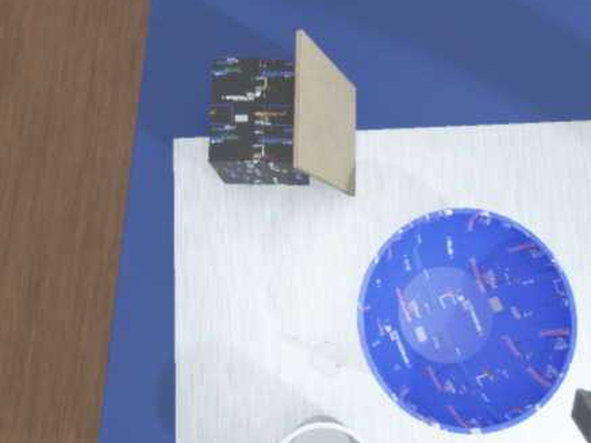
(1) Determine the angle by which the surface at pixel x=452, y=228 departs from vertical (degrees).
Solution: 28
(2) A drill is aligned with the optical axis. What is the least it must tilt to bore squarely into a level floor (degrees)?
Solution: 8
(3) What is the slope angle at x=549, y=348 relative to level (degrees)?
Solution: 71
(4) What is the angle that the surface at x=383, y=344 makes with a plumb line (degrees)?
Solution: 40
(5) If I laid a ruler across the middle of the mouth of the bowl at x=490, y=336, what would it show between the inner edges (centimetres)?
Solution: 15.5
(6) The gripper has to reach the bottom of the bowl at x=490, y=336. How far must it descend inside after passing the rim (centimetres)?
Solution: 6.1
